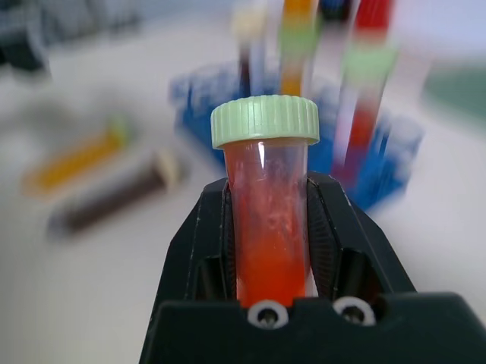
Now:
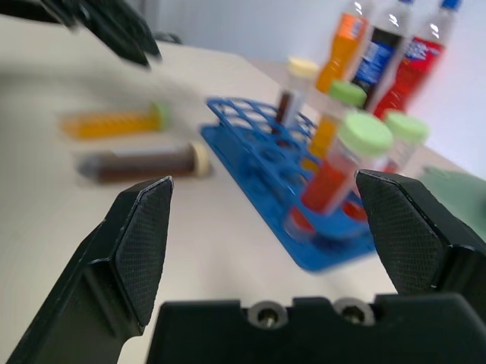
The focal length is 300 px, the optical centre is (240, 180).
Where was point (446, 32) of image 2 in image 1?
out of view
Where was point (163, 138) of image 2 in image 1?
[130, 155]
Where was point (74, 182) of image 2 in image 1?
[46, 243]
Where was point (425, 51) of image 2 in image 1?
out of view
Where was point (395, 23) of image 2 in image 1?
out of view
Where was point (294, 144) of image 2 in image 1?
hidden
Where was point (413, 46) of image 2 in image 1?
out of view
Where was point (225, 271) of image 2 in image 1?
hidden
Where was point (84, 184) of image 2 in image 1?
[56, 242]
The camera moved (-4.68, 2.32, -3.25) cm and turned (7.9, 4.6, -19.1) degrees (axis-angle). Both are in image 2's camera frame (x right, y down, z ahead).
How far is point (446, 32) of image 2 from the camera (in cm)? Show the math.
In image 1: out of view, so can't triangulate
Depth by eye ≈ 52.8 cm
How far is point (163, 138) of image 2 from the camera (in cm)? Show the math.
In image 1: (130, 155)
Lens distortion: small
Without the rotation = (130, 155) rotated by (-7.9, -4.6, 19.1) degrees = (111, 156)
Disparity in x = 111 - 163 = -52 px
Pixels from centre = 111 - 240 = -129 px
Depth = (focal length * move right - pixels from centre * move ahead) / disparity = (300 * (-4.68) - (-129) * (-3.25)) / (-52) = (-1404 - 419.25) / (-52) = -1823.25 / (-52) = 35.1 cm
